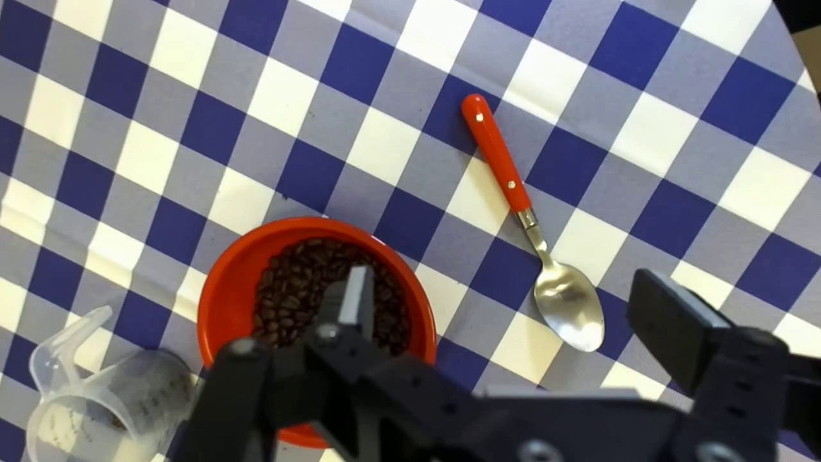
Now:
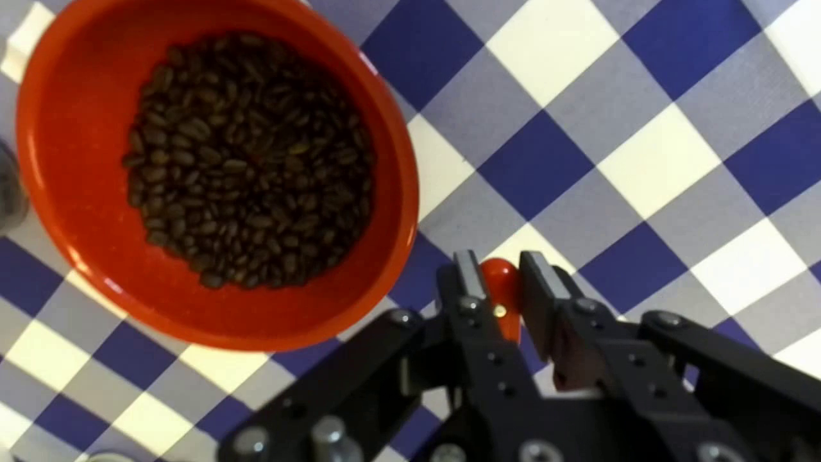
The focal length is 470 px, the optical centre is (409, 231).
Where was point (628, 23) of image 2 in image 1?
[525, 173]
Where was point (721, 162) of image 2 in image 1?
[626, 237]
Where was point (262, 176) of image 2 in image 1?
hidden
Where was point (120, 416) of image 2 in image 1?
out of view
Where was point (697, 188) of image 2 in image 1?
[619, 258]
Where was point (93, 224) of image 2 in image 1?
hidden
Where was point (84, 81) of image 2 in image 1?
[229, 292]
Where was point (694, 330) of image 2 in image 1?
on the gripper
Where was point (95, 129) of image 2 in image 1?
[235, 318]
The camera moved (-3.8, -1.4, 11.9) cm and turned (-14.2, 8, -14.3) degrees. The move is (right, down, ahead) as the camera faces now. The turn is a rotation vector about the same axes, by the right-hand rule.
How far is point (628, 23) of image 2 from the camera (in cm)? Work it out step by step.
In image 1: (525, 173)
Lens distortion: small
Corrected for the turn = (525, 173) rotated by (14.2, -8, 14.3) degrees = (488, 77)
Shift in x = 488 - 628 = -140 px
Pixels from centre = 488 - 409 = 79 px
Depth = (focal length * move right - pixels from centre * move ahead) / shift = (470 * (-3.8) - 79 * 11.9) / (-140) = (-1786 - 940.1) / (-140) = -2726.1 / (-140) = 19.5 cm
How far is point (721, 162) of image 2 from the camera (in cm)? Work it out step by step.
In image 1: (626, 237)
Lens distortion: small
Corrected for the turn = (626, 237) rotated by (14.2, -8, 14.3) degrees = (560, 167)
Shift in x = 560 - 721 = -161 px
Pixels from centre = 560 - 409 = 151 px
Depth = (focal length * move right - pixels from centre * move ahead) / shift = (470 * (-3.8) - 151 * 11.9) / (-161) = (-1786 - 1796.9) / (-161) = -3582.9 / (-161) = 22.3 cm
